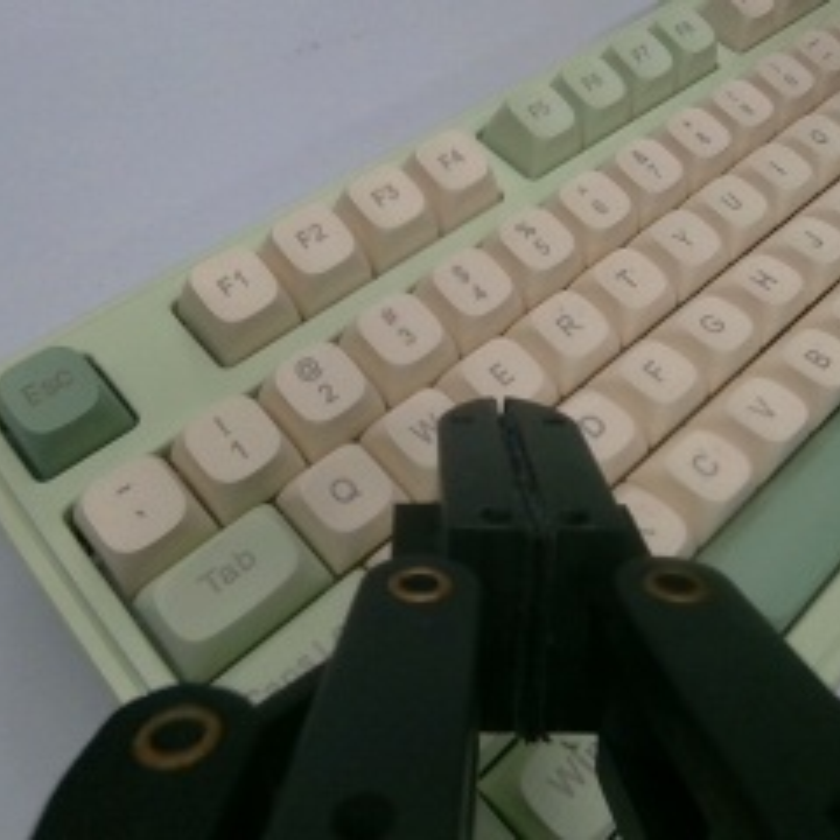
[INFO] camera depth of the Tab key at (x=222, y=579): 12 centimeters
